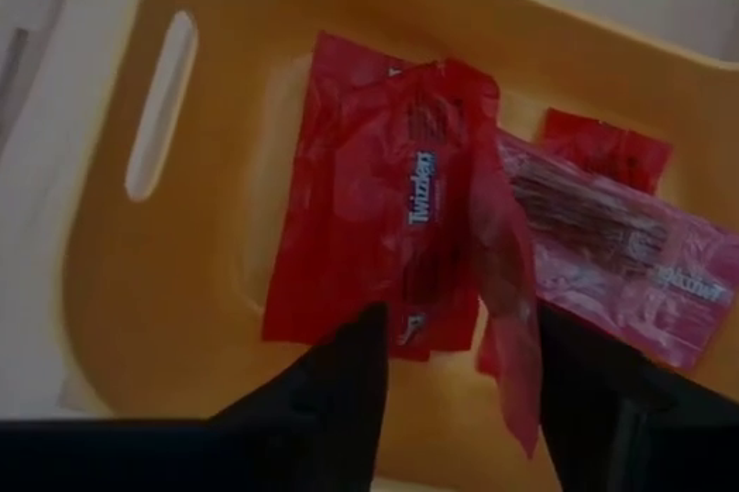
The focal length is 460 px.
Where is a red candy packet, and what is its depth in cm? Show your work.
Location: (615, 152)
Edge pixels: (544, 128), (662, 170)
Apparent size = √((662 − 544)² + (170 − 128)²) = 125 px
Actual size ≈ 5.5 cm
Depth = focal length × actual size / apparent size = 460 × 5.5 / 125 = 20.2 cm
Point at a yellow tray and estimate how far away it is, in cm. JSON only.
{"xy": [169, 257], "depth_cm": 13.0}
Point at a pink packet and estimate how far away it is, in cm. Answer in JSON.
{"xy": [643, 268], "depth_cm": 17.0}
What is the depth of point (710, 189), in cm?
18.1
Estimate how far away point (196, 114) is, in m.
0.129
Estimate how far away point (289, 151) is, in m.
0.172
